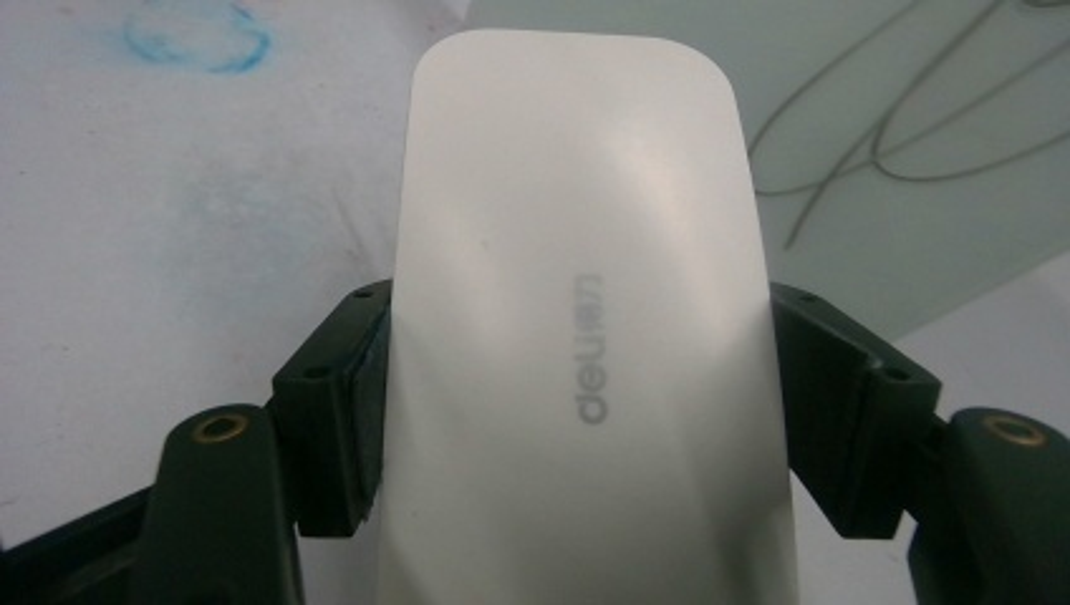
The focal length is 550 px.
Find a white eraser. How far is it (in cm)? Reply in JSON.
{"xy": [584, 472], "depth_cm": 8.0}
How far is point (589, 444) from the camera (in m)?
0.081
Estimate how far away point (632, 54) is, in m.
0.102
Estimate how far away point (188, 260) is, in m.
0.169
